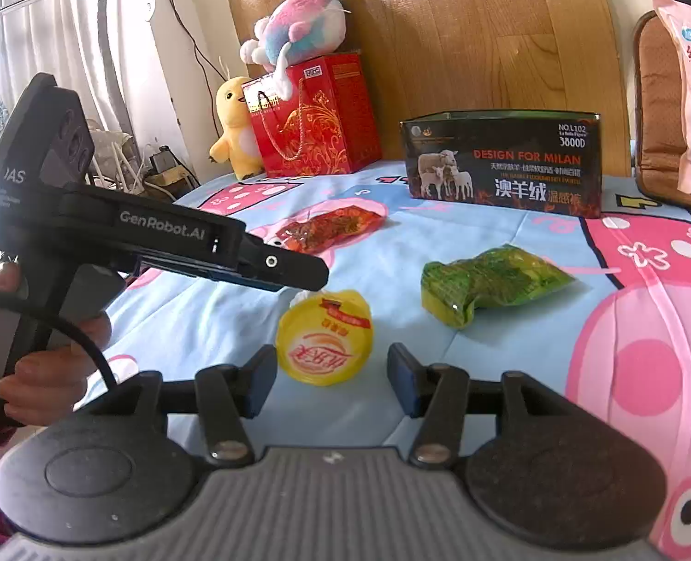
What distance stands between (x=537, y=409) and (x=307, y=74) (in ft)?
1.744

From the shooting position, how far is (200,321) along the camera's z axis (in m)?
0.236

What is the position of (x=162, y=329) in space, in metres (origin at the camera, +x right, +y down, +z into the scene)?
(-0.142, 0.039, 0.240)

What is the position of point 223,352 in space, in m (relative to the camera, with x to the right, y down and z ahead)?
(-0.075, 0.045, 0.200)

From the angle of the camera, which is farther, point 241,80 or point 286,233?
point 241,80

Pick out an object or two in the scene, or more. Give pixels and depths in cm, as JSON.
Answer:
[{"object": "cartoon-pig sheet", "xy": [612, 351], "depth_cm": 12.5}, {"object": "yellow plush", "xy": [236, 127], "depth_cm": 61.4}, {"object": "jelly cup", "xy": [324, 339], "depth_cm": 13.4}]

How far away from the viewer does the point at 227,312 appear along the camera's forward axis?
0.237m

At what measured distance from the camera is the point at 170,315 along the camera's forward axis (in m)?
0.255

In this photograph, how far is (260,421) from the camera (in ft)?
0.490

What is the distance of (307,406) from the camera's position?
0.152m

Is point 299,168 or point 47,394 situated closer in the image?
point 47,394

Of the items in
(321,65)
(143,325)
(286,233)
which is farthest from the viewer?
(321,65)

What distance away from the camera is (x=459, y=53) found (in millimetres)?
401

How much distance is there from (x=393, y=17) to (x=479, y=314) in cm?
49.9

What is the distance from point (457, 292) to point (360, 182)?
11.89 inches

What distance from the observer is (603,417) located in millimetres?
102

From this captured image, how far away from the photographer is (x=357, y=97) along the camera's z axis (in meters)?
0.502

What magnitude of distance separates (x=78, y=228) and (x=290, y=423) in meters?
0.121
